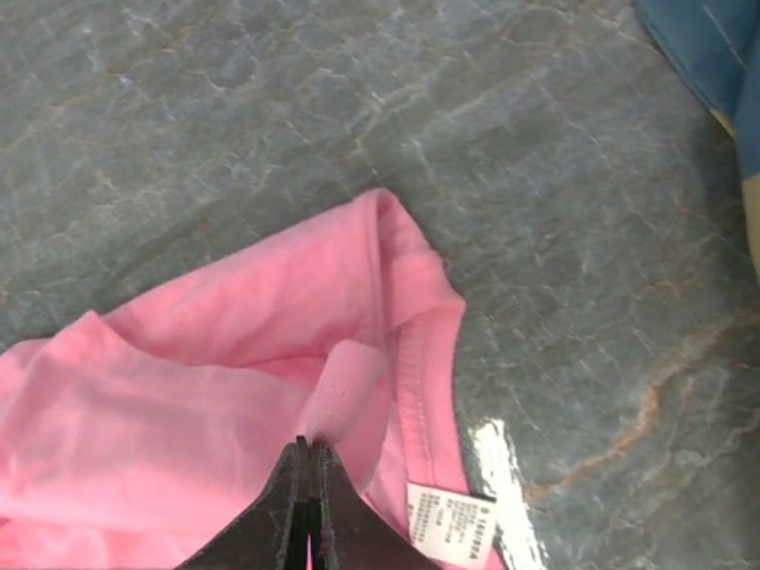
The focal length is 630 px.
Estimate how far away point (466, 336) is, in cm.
27.1
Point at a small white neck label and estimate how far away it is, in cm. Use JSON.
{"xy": [450, 521], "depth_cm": 26.9}
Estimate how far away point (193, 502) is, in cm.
27.9
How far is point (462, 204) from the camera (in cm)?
27.0
